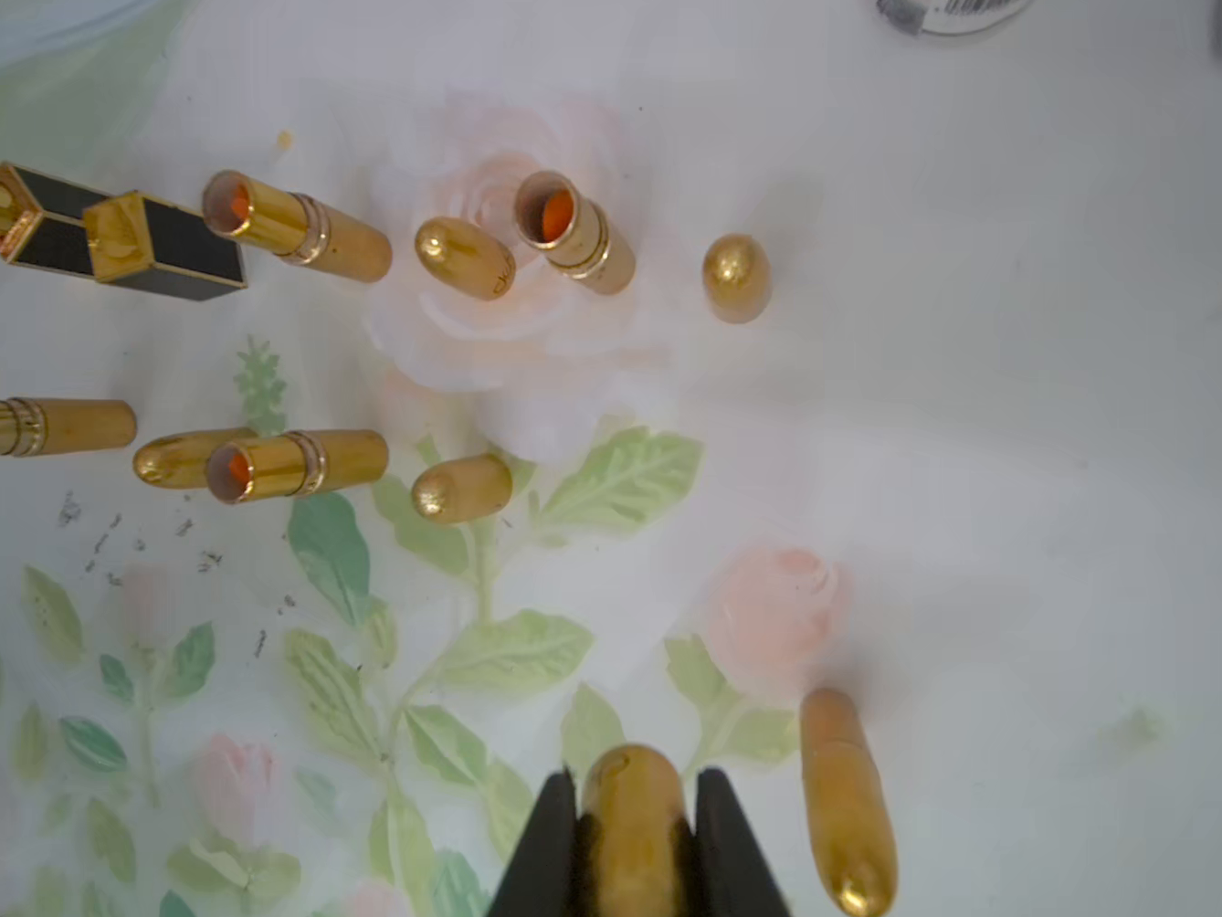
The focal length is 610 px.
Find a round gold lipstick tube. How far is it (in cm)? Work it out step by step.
Pixel: (853, 845)
Endpoints: (806, 813), (882, 797)
Apparent size = √((882 - 806)² + (813 - 797)²) = 78 px
Physical size ≈ 1.8 cm
Distance from the camera = focal length × physical size / apparent size = 610 × 1.8 / 78 = 14.1 cm
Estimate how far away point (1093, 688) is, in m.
0.178
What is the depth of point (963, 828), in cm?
18.8
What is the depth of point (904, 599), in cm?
18.7
